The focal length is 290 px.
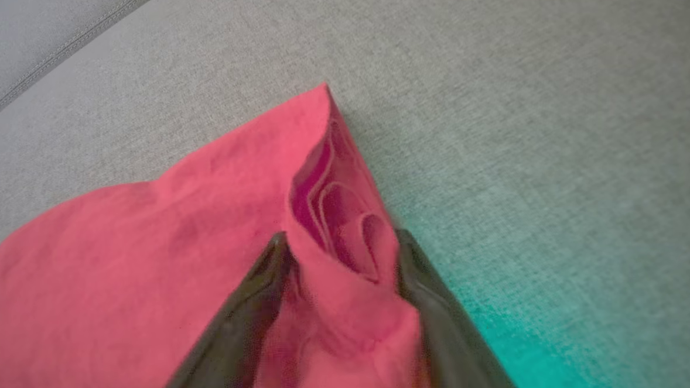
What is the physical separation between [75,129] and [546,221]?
0.245m

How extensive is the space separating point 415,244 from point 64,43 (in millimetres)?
534

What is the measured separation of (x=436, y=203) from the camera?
100 mm

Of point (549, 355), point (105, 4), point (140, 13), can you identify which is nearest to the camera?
point (549, 355)

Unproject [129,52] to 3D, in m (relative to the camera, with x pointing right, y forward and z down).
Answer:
(-0.149, 0.198, -0.098)

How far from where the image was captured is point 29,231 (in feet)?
0.379

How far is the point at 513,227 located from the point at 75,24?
21.78 inches

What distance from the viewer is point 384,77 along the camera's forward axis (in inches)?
5.02

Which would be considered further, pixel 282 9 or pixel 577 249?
pixel 282 9

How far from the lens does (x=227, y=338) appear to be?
6.5 centimetres

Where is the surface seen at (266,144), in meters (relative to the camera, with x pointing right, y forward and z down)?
(-0.031, 0.115, -0.019)

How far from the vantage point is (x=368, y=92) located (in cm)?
12.6

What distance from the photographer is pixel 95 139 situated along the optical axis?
0.158 m

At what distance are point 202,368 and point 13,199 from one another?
19.6 cm

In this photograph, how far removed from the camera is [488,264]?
0.292 ft

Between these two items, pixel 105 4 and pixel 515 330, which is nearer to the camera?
pixel 515 330

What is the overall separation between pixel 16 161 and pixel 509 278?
0.285m

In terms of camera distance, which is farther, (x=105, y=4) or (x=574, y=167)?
(x=105, y=4)

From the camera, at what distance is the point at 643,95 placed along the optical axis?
10.0 cm

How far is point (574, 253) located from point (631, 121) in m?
0.052

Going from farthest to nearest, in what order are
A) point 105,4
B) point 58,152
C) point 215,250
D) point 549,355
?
1. point 105,4
2. point 58,152
3. point 215,250
4. point 549,355

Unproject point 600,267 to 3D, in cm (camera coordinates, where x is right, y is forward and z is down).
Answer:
(7.4, 8.2, 2.1)

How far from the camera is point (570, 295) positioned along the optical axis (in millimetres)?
81
